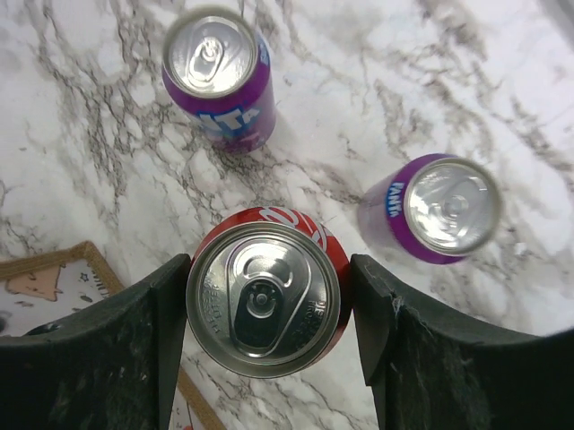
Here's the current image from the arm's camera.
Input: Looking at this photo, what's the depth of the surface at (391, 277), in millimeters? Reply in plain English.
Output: The camera depth at the surface at (391, 277) is 112 millimeters.
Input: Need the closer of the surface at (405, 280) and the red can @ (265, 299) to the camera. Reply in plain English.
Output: Between the surface at (405, 280) and the red can @ (265, 299), the one more in the foreground is the red can @ (265, 299).
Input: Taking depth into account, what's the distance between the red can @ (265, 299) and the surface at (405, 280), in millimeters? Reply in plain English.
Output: The direct distance between the red can @ (265, 299) and the surface at (405, 280) works out to 212 millimeters.
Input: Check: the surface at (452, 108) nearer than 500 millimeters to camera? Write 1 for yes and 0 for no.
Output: 1
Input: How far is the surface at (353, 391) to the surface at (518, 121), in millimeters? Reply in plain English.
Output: From the surface at (353, 391) to the surface at (518, 121) it is 276 millimeters.
